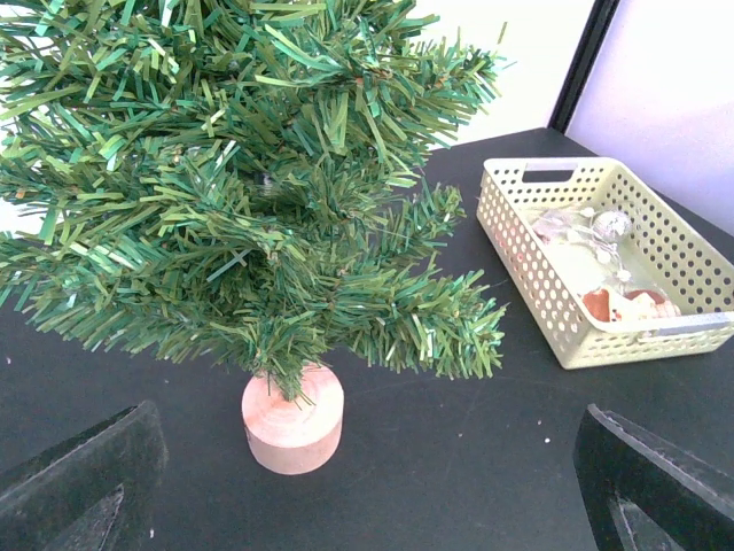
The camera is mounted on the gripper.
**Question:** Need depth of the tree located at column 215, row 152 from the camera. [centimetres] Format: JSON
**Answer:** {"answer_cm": 17.0}

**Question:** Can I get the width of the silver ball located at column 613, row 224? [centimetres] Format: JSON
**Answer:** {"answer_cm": 4.8}

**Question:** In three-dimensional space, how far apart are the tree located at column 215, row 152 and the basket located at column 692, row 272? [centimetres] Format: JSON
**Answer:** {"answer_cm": 59.5}

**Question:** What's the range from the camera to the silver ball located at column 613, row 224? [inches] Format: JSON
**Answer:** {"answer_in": 24.4}

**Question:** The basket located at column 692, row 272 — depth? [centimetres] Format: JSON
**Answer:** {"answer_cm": 54.9}

